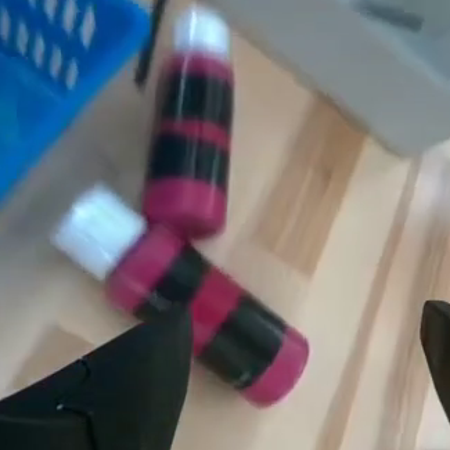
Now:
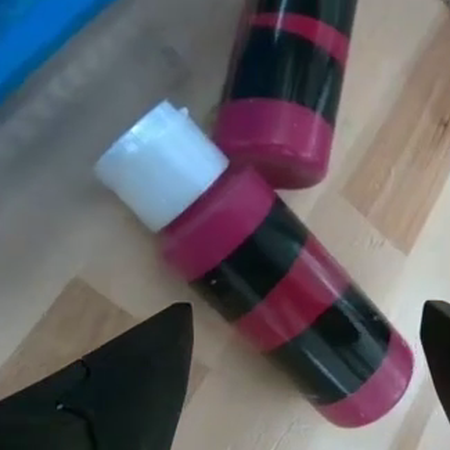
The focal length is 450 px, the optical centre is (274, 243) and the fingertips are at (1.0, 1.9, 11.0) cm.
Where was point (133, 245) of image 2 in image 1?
[87, 293]
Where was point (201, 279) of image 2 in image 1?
[137, 309]
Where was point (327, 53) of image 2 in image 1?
[211, 142]
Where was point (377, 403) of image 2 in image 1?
[282, 386]
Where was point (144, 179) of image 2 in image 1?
[89, 242]
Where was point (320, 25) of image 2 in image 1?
[205, 124]
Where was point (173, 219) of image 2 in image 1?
[112, 268]
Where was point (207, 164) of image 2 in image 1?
[133, 227]
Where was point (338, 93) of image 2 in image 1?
[227, 168]
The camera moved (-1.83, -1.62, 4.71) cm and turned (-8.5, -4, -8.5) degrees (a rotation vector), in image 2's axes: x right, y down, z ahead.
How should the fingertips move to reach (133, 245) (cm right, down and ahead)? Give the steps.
Same point in image 1: (87, 293)
Lens distortion: small
With the camera's turn undone = (87, 293) rotated by (8.5, 4, 8.5) degrees = (123, 201)
Disparity in y = 201 - 245 = -44 px
Pixels from centre = 201 - 243 = -42 px
Depth = (focal length · move down - pixels from centre · move ahead) / disparity = (450 · (-1.62) - (-42) · 4.71) / (-44) = (-729 - (-197.82)) / (-44) = -531.18 / (-44) = 12.1 cm
Right of the camera = (x - centre x) · depth / focal length = (133 - 274) · 12.1 / 450 = -3.8 cm
Down from the camera = (y - centre y) · depth / focal length = (245 - 243) · 12.1 / 450 = 0.1 cm
From the fingertips = (right, down, depth) - fingertips = (-3.8, 0.1, 12.1) - (1.0, 1.9, 11.0) = (-4.8, -1.8, 1.1) cm
If I closed now, would that point be between the fingertips? no
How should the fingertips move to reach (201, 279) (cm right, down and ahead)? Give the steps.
Same point in image 1: (137, 309)
Lens distortion: small
With the camera's turn undone = (137, 309) rotated by (8.5, 4, 8.5) degrees = (168, 223)
Disparity in y = 223 - 279 = -56 px
Pixels from centre = 223 - 243 = -20 px
Depth = (focal length · move down - pixels from centre · move ahead) / disparity = (450 · (-1.62) - (-20) · 4.71) / (-56) = (-729 - (-94.2)) / (-56) = -634.8 / (-56) = 11.3 cm
Right of the camera = (x - centre x) · depth / focal length = (201 - 274) · 11.3 / 450 = -1.8 cm
Down from the camera = (y - centre y) · depth / focal length = (279 - 243) · 11.3 / 450 = 0.9 cm
From the fingertips = (right, down, depth) - fingertips = (-1.8, 0.9, 11.3) - (1.0, 1.9, 11.0) = (-2.8, -1.0, 0.3) cm
If I closed now, would that point be between the fingertips? maybe
